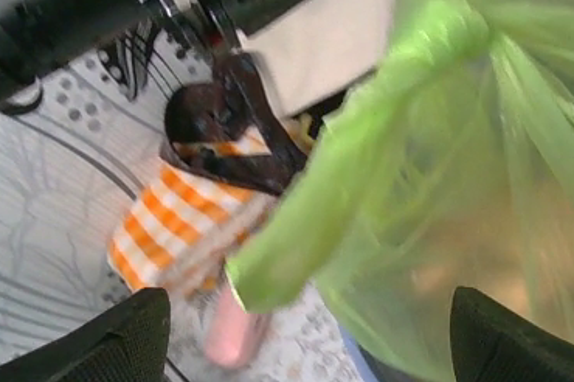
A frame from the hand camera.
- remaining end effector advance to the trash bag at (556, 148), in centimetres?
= 6.8
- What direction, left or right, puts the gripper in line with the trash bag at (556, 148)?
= right
